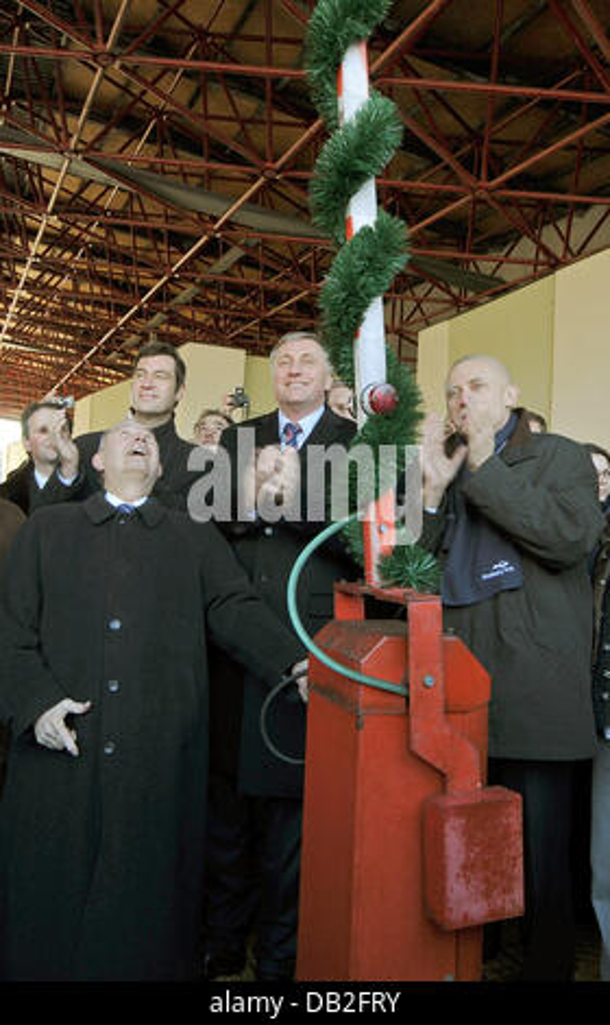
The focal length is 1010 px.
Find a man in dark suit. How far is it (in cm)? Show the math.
Position in the image: (240, 694)
Edge pixels: (240, 969), (297, 332)
Apparent size = √((297 - 240)² + (969 - 332)²) = 640 px
Actual size ≈ 189.5 cm
Depth = focal length × actual size / apparent size = 1010 × 189.5 / 640 = 299.1 cm
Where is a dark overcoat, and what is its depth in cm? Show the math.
Position in the image: (273, 587)
Edge pixels: (251, 792), (325, 413)
Apparent size = √((325 - 251)² + (792 - 413)²) = 386 px
Actual size ≈ 113.5 cm
Depth = focal length × actual size / apparent size = 1010 × 113.5 / 386 = 297.0 cm
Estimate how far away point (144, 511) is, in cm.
280.4
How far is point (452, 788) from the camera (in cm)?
186.5
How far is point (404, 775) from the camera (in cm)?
185.3
